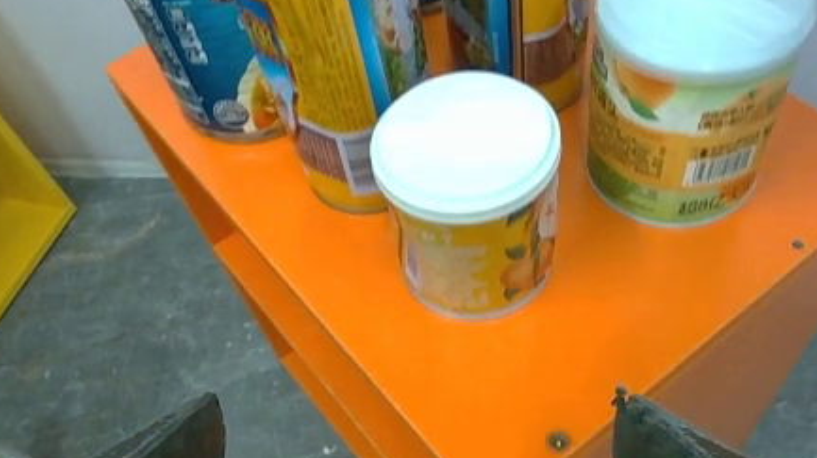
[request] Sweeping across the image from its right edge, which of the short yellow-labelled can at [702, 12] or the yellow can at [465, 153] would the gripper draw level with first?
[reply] the short yellow-labelled can
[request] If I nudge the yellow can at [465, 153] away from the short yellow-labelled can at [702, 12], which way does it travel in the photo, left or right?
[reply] left
